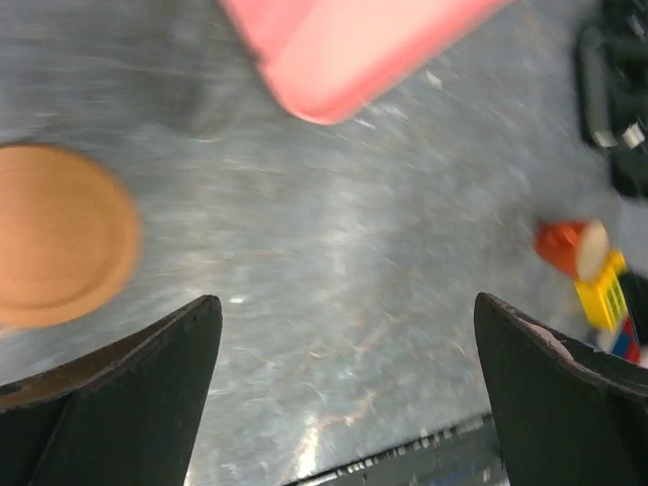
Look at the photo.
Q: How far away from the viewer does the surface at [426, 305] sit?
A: around 15.5 inches
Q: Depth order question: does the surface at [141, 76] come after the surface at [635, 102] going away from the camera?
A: no
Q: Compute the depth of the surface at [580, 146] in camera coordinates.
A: around 18.6 inches
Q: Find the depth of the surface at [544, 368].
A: around 3.5 inches
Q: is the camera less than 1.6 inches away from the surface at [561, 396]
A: no
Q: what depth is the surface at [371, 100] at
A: around 12.1 inches
